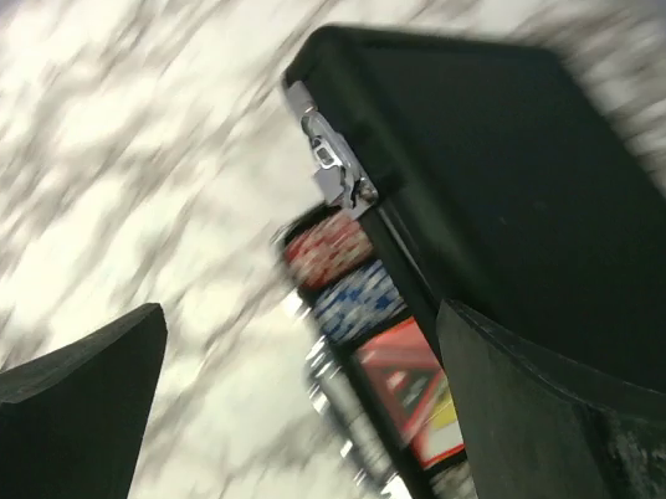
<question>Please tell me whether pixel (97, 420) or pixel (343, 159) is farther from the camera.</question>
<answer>Pixel (343, 159) lies farther out.</answer>
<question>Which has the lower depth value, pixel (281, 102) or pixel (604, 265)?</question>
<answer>Pixel (604, 265) is closest.</answer>
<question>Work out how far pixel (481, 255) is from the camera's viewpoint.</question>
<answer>Pixel (481, 255) sits about 15.9 centimeters away.</answer>
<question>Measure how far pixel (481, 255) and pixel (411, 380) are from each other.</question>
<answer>I'd say 18.8 centimeters.</answer>
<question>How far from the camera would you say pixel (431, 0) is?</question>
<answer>36.8 centimeters or so.</answer>
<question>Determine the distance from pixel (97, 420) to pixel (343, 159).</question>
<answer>Just about 10.8 centimeters.</answer>
